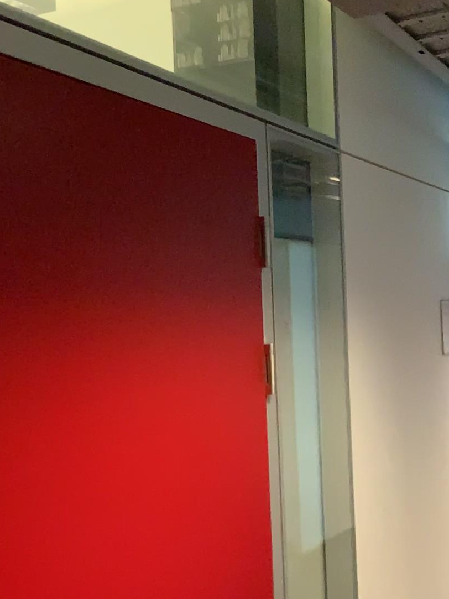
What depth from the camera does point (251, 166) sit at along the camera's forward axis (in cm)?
207

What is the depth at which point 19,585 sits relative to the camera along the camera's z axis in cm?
134

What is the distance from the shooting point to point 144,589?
5.32ft

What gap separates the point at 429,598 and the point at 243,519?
58.8 inches

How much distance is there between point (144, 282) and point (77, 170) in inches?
10.3

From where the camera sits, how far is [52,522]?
1.41 m

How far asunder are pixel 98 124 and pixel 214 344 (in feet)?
1.84

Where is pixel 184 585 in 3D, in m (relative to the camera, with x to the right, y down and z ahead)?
(-0.08, 0.56, 1.74)

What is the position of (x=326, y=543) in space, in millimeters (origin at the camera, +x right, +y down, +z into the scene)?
(288, 693, 2491)

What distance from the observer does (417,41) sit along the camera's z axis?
2.16 m

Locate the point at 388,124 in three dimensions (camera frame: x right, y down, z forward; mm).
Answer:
(546, -581, 2914)

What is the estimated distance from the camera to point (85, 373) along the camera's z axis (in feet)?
4.92

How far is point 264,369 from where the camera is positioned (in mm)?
2152

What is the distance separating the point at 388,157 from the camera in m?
2.90

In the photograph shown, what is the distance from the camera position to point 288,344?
2466 mm
